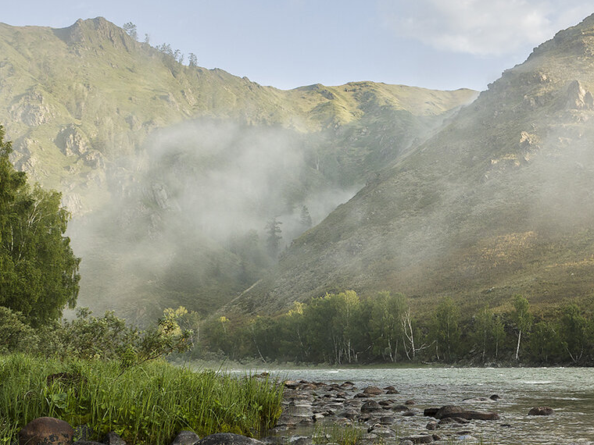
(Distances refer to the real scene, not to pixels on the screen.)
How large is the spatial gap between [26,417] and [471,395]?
1088 inches

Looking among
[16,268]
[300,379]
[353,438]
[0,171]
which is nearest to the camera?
[353,438]

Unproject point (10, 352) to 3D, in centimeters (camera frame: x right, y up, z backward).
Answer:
(-1427, -650, -3077)

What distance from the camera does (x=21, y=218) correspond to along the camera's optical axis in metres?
52.7

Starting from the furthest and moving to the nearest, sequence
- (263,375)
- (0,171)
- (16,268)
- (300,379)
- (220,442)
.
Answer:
(300,379) > (16,268) > (0,171) > (263,375) > (220,442)

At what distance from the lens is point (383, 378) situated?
225 ft

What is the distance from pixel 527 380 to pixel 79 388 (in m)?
48.8

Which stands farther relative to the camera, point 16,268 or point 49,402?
point 16,268

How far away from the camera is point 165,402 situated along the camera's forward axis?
50.9ft

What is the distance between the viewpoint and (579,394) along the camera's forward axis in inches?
1346

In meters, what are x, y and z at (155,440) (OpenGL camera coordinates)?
(-3.50, -5.47, -15.05)

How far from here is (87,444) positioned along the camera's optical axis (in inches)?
548

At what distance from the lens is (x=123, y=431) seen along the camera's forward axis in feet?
48.7

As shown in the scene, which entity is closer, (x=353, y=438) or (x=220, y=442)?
(x=220, y=442)

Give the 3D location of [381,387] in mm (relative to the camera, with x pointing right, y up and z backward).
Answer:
(6992, -13402, -46578)

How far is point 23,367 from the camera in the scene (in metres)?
16.7

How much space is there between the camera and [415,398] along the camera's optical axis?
113 ft

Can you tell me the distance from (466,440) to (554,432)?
3671 millimetres

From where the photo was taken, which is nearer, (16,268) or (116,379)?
(116,379)

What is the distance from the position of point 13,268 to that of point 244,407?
3261cm

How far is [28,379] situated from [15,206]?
39.1 m

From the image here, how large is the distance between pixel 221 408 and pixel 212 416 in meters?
0.36

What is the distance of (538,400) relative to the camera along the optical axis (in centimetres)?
3062
